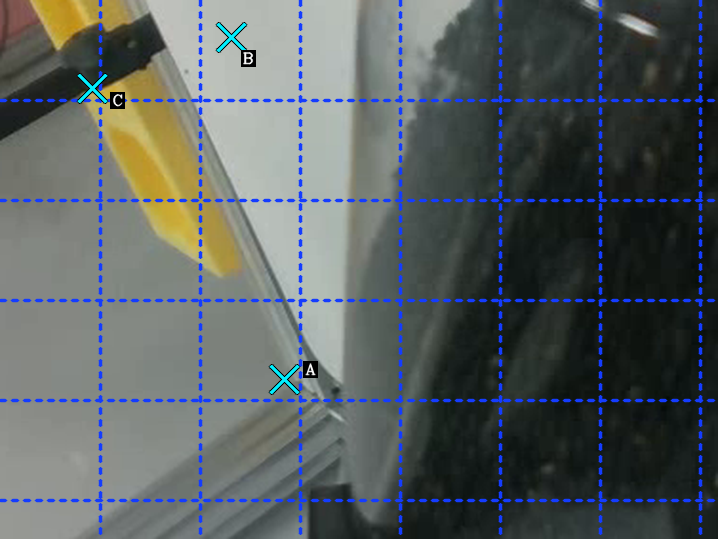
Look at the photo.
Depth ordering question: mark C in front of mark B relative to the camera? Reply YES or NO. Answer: NO
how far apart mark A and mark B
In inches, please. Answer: 18.3
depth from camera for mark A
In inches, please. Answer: 39.6
